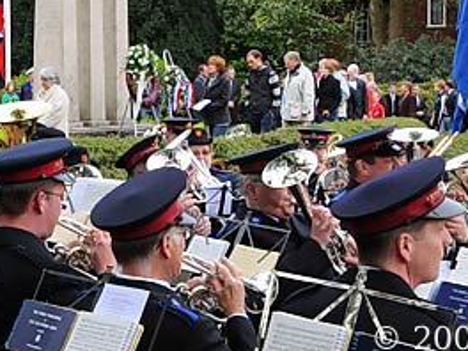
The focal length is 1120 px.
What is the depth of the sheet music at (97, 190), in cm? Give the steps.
Edge pixels: (74, 181), (122, 183)
True size ~ 28.7 cm
Apparent size = sqrt((122 - 74)**2 + (183 - 181)**2) = 48 px
Distance from the camera = focal length * true size / apparent size = 1120 * 28.7 / 48 = 669.7 cm
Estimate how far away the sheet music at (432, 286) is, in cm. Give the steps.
Edge pixels: (450, 262), (417, 297)
True size ~ 21.1 cm
Apparent size = sqrt((450 - 417)**2 + (297 - 262)**2) = 48 px
Distance from the camera = focal length * true size / apparent size = 1120 * 21.1 / 48 = 492.3 cm
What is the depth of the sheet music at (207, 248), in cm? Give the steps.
Edge pixels: (187, 245), (226, 254)
True size ~ 19.7 cm
Apparent size = sqrt((226 - 187)**2 + (254 - 245)**2) = 40 px
Distance from the camera = focal length * true size / apparent size = 1120 * 19.7 / 40 = 551.6 cm
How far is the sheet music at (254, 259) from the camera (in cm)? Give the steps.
Edge pixels: (228, 257), (275, 267)
True size ~ 24.7 cm
Apparent size = sqrt((275 - 228)**2 + (267 - 257)**2) = 48 px
Distance from the camera = focal length * true size / apparent size = 1120 * 24.7 / 48 = 576.3 cm
